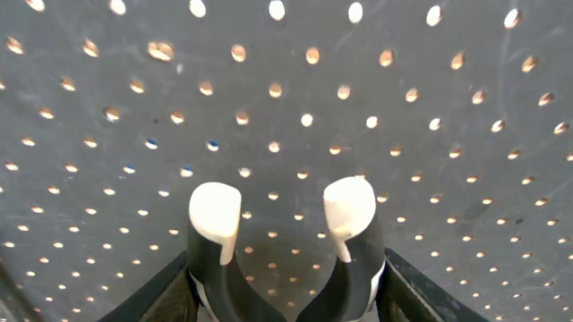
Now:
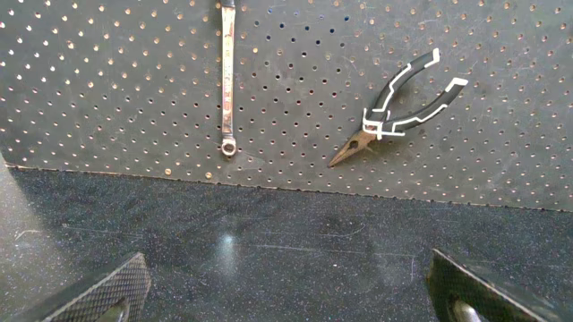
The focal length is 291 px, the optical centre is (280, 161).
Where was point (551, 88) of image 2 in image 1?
out of view
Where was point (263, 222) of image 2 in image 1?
out of view
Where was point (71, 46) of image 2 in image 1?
out of view
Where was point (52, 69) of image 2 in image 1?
out of view
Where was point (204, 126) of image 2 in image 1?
out of view
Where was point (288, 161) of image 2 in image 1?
out of view
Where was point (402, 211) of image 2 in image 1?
out of view
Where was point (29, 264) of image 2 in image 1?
out of view
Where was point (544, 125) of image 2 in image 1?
out of view
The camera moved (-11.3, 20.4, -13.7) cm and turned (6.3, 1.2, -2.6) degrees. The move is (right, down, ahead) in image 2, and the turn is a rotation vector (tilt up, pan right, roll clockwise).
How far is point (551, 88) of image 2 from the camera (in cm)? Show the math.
In image 1: out of view, so can't triangulate
Estimated depth: about 31.7 cm
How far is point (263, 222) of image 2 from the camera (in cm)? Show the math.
In image 1: out of view, so can't triangulate
Estimated depth: about 32.5 cm
